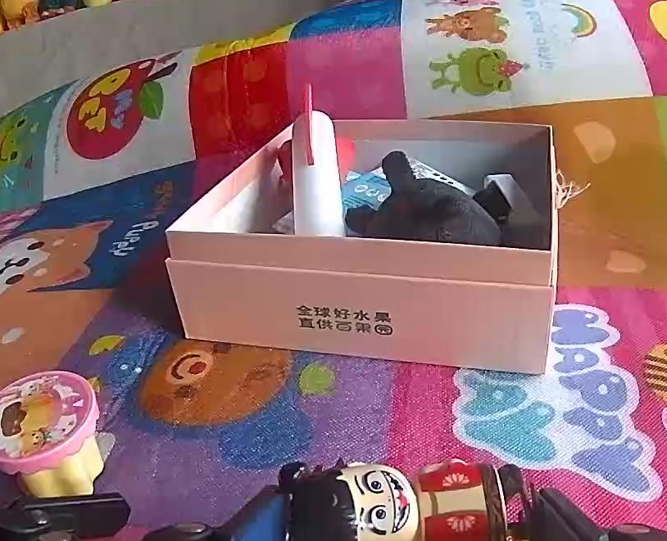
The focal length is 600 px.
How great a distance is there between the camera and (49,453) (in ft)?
0.688

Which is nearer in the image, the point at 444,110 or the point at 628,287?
the point at 628,287

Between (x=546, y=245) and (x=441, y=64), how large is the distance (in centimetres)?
24.8

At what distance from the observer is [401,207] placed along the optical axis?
1.059 feet

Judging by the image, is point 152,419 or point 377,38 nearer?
point 152,419

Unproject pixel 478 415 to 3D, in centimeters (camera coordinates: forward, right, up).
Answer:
(26.7, 6.6, -6.6)

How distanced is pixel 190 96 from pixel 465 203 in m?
0.351

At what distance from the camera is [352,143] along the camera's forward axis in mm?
466

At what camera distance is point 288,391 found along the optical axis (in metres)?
0.297

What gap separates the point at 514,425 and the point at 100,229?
41.0 centimetres

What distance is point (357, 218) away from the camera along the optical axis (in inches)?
13.90

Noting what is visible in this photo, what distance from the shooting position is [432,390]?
28.8cm

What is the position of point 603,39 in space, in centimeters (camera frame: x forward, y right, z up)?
(46.4, 22.4, 20.7)

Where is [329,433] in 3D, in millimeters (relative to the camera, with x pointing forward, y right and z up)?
(268, -2, -73)

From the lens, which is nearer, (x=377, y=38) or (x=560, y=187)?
(x=560, y=187)

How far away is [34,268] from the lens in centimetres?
47.1

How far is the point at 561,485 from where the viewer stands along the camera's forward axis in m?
0.219

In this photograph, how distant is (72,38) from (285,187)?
1056 millimetres

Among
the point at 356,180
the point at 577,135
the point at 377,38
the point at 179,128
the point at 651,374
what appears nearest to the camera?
the point at 651,374

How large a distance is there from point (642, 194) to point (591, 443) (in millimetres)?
257

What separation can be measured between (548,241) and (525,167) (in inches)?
5.41

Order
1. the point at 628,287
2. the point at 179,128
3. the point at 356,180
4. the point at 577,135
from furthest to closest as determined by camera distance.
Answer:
1. the point at 179,128
2. the point at 577,135
3. the point at 356,180
4. the point at 628,287

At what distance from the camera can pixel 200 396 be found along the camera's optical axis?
11.84 inches
